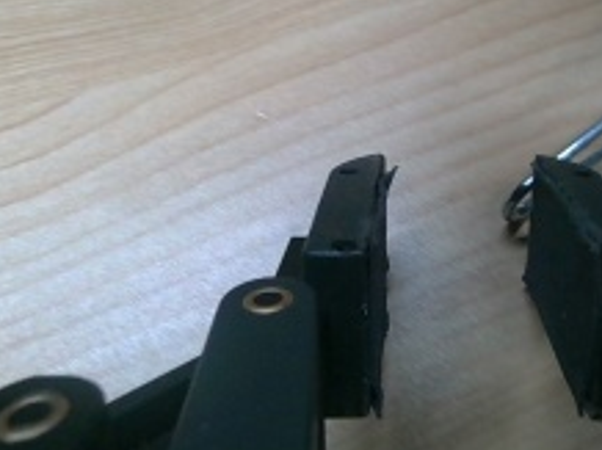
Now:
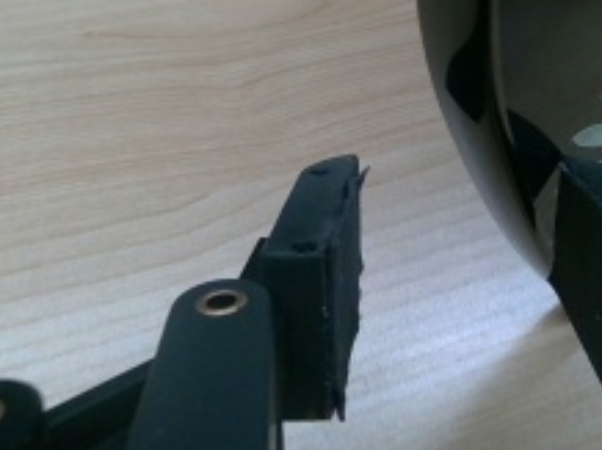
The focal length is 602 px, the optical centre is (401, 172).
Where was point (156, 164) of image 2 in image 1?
out of view
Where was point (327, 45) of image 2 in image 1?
out of view
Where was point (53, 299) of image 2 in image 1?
out of view
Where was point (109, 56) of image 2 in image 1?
out of view
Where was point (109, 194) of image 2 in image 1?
out of view
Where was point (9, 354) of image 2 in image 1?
out of view
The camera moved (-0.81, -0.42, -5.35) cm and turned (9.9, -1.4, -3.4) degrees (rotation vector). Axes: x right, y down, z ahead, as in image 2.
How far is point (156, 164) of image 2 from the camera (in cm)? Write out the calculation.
Same point in image 1: out of view, so can't triangulate
Estimated depth ≈ 19.1 cm
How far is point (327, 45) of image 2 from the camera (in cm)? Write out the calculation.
Same point in image 1: out of view, so can't triangulate
Estimated depth ≈ 23.7 cm
